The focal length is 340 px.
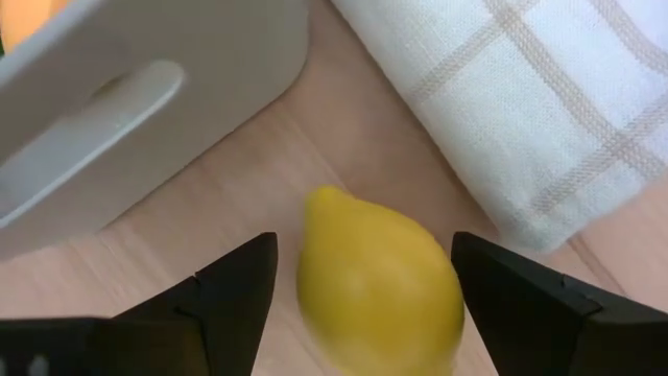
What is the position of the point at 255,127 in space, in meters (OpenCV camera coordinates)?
(-0.029, -0.023, 0.120)

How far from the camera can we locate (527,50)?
0.327ft

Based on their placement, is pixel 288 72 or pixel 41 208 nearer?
pixel 41 208

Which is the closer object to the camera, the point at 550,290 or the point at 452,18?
the point at 550,290

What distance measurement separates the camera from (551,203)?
9.9 centimetres

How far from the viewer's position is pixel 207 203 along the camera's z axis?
0.123 meters

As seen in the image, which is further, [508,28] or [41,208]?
[508,28]

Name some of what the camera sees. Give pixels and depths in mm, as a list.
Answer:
- yellow lemon (381, 287): 84 mm

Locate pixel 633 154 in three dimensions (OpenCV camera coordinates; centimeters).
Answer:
(8.5, -1.1, 9.6)

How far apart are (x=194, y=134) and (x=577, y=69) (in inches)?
4.51

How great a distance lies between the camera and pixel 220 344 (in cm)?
6.8

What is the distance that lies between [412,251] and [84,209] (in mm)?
90

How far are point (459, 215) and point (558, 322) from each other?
5.6 cm

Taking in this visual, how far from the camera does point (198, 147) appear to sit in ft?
0.356

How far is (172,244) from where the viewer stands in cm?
12.5

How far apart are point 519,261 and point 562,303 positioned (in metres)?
0.021

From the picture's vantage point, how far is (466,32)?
0.099m

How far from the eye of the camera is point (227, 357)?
2.79 inches
